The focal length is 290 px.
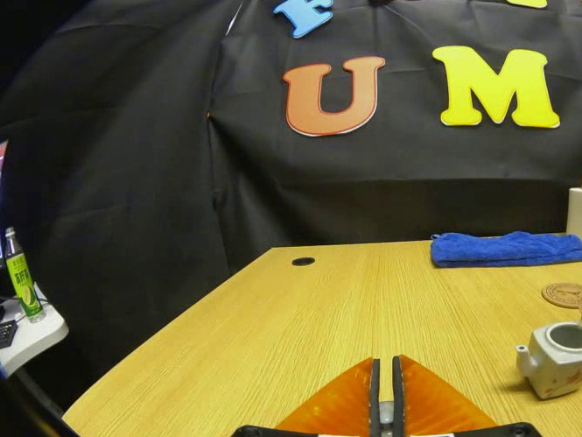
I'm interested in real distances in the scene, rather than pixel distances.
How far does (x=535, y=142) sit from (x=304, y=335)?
710 mm

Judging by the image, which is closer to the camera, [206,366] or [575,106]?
[206,366]

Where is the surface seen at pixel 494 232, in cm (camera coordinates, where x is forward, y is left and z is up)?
(56.5, -50.3, -3.1)

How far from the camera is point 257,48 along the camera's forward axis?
803mm

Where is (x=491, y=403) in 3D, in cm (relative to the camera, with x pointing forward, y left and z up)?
(13.0, -14.2, -16.7)

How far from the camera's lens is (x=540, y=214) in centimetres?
49.5

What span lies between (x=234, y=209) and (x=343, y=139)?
39.1 centimetres

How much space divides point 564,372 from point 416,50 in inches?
33.38

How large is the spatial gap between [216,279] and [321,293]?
49.4cm

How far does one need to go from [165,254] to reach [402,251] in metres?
0.62

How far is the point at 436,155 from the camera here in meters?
0.60

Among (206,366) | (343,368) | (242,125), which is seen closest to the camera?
(343,368)

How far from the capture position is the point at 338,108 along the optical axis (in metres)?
0.71

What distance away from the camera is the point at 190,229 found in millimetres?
783

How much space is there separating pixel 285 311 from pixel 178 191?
0.55 m

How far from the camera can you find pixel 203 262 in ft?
2.63

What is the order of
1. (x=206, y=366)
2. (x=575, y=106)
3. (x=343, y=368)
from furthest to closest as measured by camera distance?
(x=575, y=106) → (x=206, y=366) → (x=343, y=368)

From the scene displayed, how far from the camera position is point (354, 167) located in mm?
693

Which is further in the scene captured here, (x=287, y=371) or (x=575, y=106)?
(x=575, y=106)

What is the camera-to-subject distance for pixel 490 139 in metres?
0.53

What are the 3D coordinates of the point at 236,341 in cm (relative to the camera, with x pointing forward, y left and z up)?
(31.2, 7.8, -16.5)

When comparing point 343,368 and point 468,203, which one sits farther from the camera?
point 468,203

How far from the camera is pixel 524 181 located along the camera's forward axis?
50.0cm
